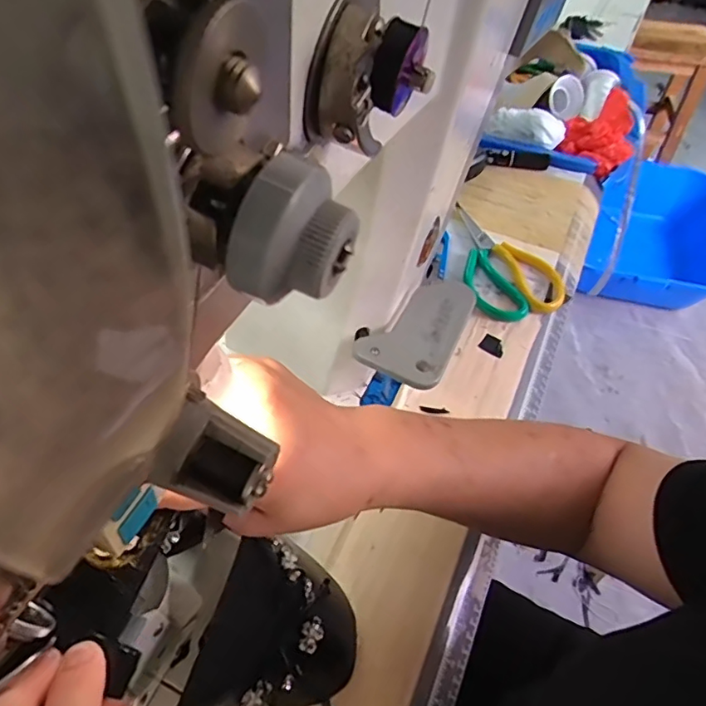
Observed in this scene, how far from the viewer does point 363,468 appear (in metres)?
0.254

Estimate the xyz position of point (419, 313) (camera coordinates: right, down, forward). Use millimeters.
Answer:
(53, -32, 441)

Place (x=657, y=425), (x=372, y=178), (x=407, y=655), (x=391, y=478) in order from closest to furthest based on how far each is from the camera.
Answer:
(x=391, y=478), (x=372, y=178), (x=407, y=655), (x=657, y=425)

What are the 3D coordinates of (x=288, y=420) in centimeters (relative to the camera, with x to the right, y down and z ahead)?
(-2.7, 2.9, 23.3)

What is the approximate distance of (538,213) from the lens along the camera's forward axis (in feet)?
2.168

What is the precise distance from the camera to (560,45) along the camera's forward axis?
0.900 m

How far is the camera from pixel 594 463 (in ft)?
1.100

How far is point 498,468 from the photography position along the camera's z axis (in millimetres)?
307

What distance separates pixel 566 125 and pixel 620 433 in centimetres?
89.3

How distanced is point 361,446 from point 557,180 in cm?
58.1

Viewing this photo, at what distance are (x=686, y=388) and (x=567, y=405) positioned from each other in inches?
12.06

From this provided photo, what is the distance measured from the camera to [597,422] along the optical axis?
1.416m

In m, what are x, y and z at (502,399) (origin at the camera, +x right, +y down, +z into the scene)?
(0.140, 0.043, 0.513)

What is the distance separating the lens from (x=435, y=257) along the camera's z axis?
617 mm

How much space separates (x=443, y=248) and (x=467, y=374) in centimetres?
17.7

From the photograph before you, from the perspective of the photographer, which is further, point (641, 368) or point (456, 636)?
point (641, 368)

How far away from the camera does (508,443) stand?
1.066 feet

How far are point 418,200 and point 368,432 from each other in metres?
0.148

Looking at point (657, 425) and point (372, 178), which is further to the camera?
point (657, 425)

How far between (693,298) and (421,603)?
1.429m

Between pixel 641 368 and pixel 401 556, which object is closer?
pixel 401 556

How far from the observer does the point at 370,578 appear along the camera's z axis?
402 mm

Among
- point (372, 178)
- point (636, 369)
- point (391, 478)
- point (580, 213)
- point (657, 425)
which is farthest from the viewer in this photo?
point (636, 369)
